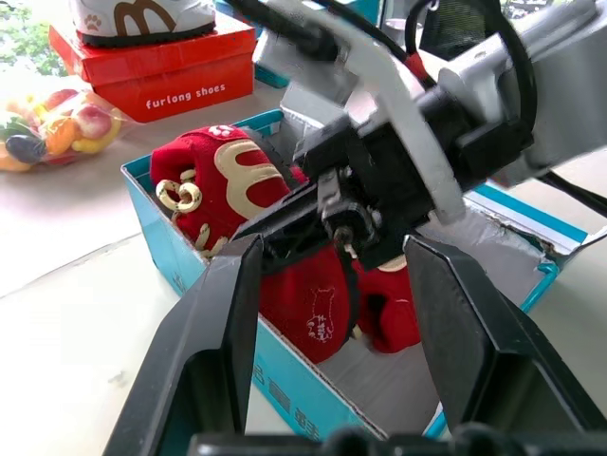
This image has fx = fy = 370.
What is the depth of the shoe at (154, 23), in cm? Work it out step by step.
Physical span ≈ 13.8 cm
Edges: (75, 23), (214, 23)
Span in the image = 214 - 75 = 139 px
Depth = focal length · physical span / span in the image = 370 · 13.8 / 139 = 36.7 cm
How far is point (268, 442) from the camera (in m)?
0.051
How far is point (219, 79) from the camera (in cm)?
42.5
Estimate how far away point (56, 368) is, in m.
0.210
